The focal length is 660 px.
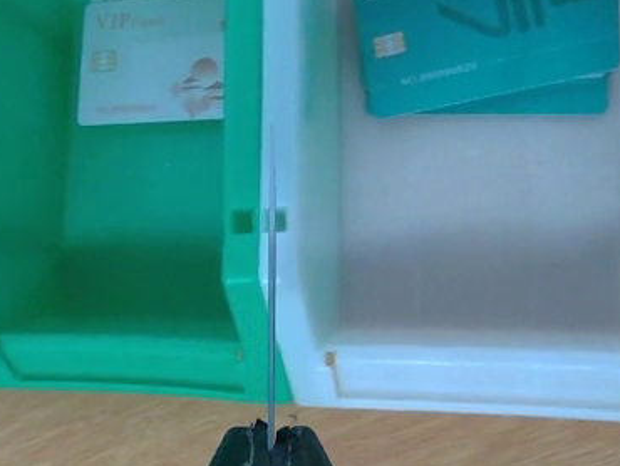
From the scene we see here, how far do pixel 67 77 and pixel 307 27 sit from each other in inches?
5.07

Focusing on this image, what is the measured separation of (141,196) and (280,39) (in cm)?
11.2

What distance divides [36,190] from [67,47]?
0.06 meters

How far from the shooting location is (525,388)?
203 millimetres

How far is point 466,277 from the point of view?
24.4 cm

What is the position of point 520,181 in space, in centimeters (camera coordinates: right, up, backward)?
(7.5, 1.8, -24.3)

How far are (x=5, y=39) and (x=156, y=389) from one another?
14.1 centimetres

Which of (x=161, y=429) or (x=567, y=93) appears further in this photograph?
(x=161, y=429)

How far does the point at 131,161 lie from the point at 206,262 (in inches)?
2.15

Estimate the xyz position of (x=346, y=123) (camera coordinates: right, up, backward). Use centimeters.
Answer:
(1.4, 4.3, -25.8)

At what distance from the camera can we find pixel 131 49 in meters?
0.27

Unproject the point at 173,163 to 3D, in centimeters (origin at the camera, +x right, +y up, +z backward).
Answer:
(-5.6, 2.9, -26.8)

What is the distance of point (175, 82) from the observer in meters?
0.27

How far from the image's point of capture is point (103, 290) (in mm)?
269

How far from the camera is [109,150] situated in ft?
0.90

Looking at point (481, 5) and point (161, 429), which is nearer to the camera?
point (481, 5)

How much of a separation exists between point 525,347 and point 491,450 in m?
0.06

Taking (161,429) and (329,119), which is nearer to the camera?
(329,119)

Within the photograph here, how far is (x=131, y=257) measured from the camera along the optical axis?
26.8cm

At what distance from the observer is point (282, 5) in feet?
0.61

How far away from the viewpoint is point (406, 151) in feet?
0.83
